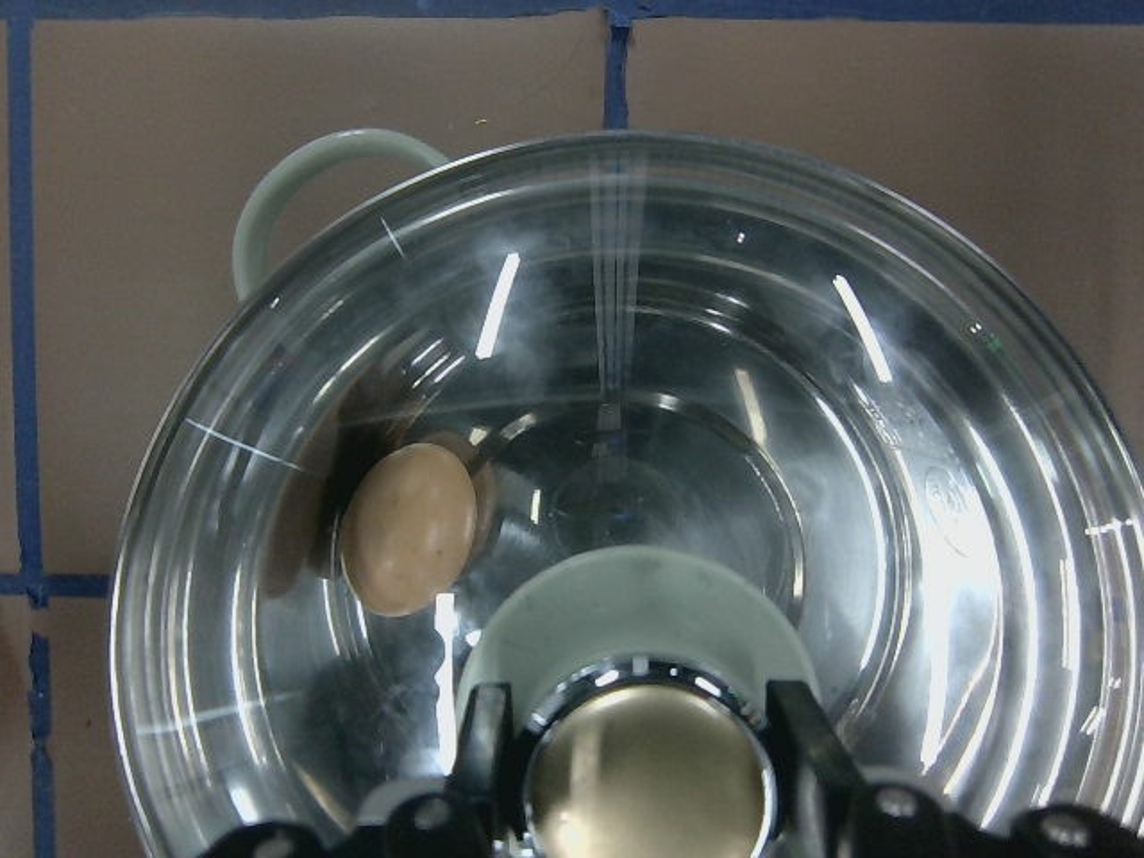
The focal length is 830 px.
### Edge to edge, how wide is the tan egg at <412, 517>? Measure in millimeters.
I'd put it at 42 millimeters.

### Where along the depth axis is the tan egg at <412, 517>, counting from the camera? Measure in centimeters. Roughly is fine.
It's about 26 centimeters away.

